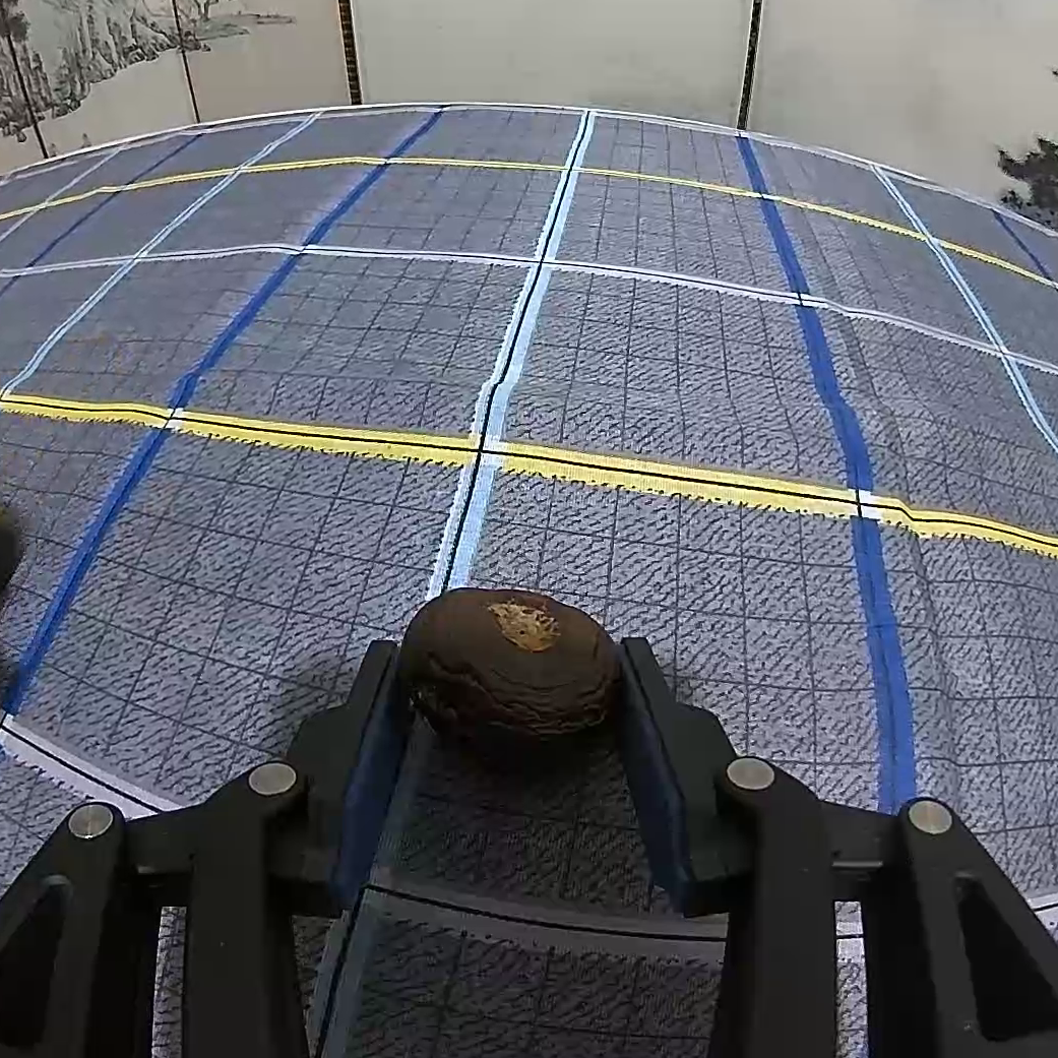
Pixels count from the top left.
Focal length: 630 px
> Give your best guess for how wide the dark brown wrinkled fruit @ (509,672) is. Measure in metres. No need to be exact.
0.04 metres
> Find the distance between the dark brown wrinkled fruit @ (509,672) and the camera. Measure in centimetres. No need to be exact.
10 centimetres
